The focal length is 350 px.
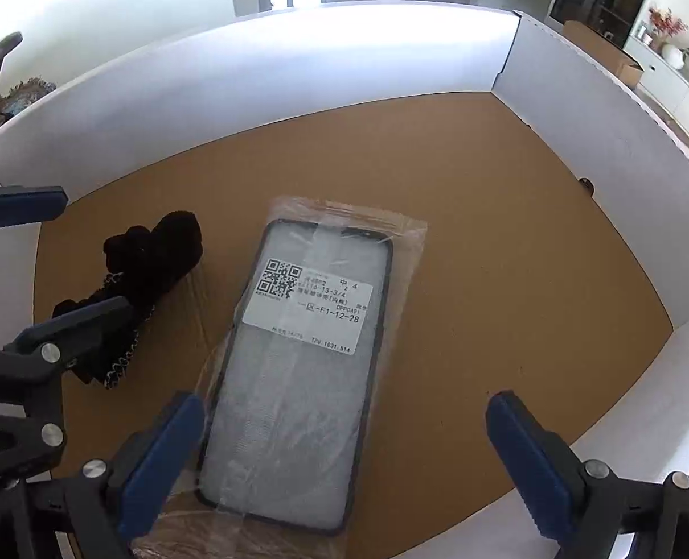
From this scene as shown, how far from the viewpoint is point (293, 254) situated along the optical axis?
0.613 feet

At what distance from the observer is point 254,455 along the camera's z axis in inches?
5.42

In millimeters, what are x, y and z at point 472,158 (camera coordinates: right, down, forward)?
(95, -90, 237)

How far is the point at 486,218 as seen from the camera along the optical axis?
20.8cm

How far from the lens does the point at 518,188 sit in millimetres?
224

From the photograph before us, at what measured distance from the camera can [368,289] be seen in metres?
0.179

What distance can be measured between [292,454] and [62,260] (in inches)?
8.01

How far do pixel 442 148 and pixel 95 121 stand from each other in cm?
25.8

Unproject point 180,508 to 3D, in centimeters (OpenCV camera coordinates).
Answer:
(-7.5, 10.4, 12.2)

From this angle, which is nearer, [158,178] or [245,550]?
[245,550]

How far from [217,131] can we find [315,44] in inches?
3.88

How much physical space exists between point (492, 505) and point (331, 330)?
117mm

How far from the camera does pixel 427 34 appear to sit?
227 millimetres

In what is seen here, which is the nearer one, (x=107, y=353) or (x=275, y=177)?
(x=107, y=353)

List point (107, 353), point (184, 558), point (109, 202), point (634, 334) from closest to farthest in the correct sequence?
point (184, 558) < point (107, 353) < point (634, 334) < point (109, 202)

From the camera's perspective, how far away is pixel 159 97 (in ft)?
0.656

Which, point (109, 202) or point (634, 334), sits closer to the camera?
point (634, 334)

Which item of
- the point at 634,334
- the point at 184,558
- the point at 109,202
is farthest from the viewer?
the point at 109,202

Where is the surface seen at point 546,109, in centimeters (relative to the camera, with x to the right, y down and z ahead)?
(17.1, -14.7, 23.7)

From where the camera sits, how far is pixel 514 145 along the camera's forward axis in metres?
0.250

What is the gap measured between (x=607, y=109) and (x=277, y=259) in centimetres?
25.6

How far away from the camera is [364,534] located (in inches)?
4.81

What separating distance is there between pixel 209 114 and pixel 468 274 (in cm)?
21.2
